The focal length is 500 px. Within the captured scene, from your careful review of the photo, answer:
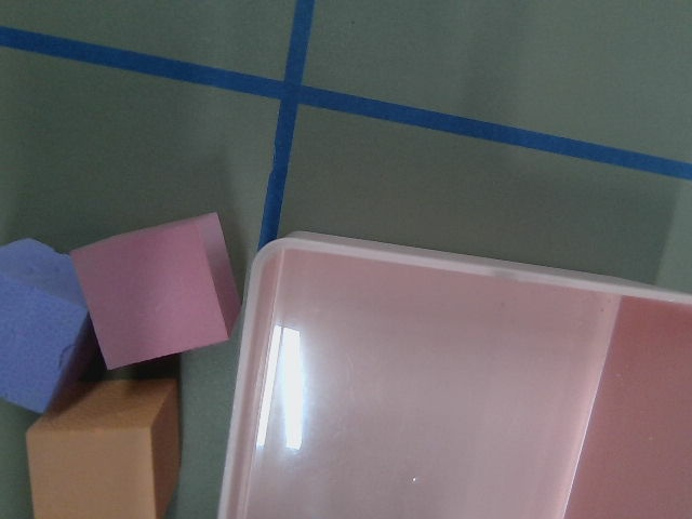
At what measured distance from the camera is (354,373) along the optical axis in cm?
31.4

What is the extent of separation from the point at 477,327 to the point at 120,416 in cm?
21.3

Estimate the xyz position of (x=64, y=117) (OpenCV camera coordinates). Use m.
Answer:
(-0.155, -0.077, 0.273)

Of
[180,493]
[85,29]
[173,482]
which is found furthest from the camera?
[180,493]

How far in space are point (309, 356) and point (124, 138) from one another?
166 millimetres

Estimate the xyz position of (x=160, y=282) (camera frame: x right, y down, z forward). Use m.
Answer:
(-0.088, 0.012, 0.235)

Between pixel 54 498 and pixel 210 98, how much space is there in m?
0.22

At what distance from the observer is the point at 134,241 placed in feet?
0.76

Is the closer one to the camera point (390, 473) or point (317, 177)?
point (317, 177)

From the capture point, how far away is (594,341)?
327mm

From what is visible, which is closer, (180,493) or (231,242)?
(231,242)

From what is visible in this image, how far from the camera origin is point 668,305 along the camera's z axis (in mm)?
292

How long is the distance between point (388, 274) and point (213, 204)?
4.40 inches

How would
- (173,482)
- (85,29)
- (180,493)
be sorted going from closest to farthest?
1. (85,29)
2. (173,482)
3. (180,493)

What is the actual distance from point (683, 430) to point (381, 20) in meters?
0.28

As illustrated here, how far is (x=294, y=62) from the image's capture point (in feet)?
0.92

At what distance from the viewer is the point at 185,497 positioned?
0.32 meters

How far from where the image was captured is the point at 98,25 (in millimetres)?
267

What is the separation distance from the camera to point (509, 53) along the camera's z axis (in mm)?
290

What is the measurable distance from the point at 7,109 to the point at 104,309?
0.13m

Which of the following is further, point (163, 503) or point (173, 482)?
point (173, 482)

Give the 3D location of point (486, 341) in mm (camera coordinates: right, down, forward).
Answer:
(89, 53, 319)

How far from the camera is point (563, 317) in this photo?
1.055ft
